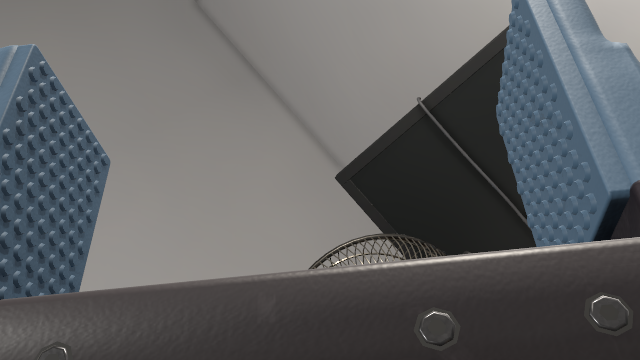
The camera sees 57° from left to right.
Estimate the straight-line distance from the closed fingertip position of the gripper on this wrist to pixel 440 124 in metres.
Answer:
0.656

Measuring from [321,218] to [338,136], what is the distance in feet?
0.771

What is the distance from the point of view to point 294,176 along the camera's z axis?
1587 mm

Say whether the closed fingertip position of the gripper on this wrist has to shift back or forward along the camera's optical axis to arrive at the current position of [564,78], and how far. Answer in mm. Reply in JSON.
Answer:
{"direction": "back", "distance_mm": 37}

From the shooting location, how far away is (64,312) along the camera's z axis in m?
0.070

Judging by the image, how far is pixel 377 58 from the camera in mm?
1109

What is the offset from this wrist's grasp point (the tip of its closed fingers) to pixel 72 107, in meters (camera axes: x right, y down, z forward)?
(-0.047, 0.006, 0.000)

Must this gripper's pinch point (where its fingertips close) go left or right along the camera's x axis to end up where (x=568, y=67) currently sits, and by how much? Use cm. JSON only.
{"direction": "right", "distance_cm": 4.8}

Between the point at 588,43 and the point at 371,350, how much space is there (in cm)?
6.5

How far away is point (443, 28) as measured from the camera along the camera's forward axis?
0.907 m

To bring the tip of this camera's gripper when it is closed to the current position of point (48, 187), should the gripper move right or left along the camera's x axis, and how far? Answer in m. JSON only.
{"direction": "left", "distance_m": 0.047}

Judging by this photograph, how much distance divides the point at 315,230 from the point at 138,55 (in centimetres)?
65.9

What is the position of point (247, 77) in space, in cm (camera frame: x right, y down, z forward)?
(-19.9, -28.1, 161.0)

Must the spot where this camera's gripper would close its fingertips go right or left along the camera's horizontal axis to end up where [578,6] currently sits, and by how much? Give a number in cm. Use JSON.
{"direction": "right", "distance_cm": 5.3}

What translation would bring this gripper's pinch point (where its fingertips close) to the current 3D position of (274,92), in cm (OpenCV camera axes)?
(-11.8, -22.0, 149.1)

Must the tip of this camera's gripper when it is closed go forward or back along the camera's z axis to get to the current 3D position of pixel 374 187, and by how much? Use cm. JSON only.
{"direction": "forward", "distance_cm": 68.2}

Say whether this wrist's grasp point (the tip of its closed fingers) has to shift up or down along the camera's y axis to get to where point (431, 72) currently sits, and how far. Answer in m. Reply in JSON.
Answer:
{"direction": "up", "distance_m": 0.163}

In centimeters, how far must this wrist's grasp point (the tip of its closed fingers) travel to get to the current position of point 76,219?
5.4

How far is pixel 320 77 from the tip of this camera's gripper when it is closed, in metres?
1.236

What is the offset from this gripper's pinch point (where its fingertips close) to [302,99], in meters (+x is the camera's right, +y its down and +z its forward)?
(-0.037, -0.186, 1.383)
